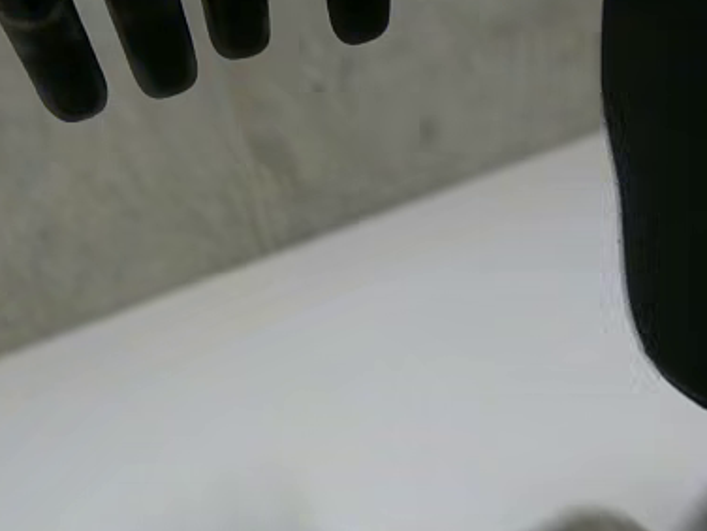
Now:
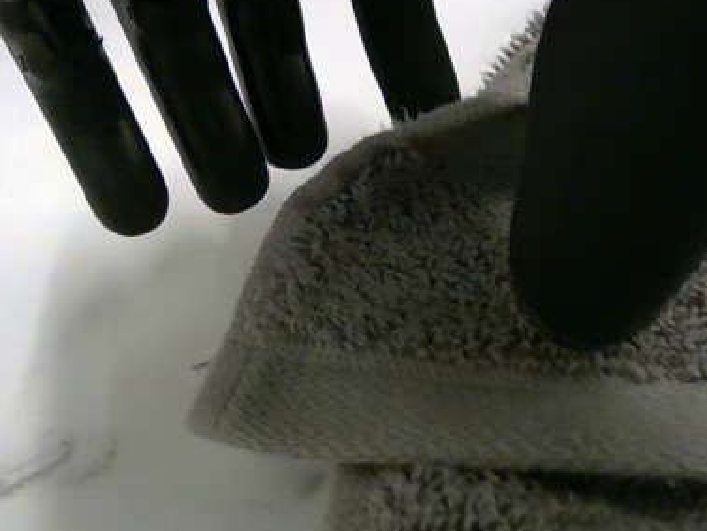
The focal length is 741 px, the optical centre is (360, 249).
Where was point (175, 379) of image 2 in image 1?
out of view
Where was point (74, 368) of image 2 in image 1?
out of view
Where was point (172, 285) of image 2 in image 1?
out of view
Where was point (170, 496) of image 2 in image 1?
out of view
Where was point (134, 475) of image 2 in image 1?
out of view
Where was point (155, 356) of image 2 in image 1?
out of view
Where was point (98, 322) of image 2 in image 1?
out of view
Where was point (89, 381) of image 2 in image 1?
out of view
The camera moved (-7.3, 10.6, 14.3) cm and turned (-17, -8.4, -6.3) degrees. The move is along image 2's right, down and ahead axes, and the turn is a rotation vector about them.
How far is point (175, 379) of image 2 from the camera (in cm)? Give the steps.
Match in image 1: out of view, so can't triangulate
Estimated depth: about 14.5 cm
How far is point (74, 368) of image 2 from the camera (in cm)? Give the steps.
Match in image 1: out of view, so can't triangulate
Estimated depth: about 15.5 cm
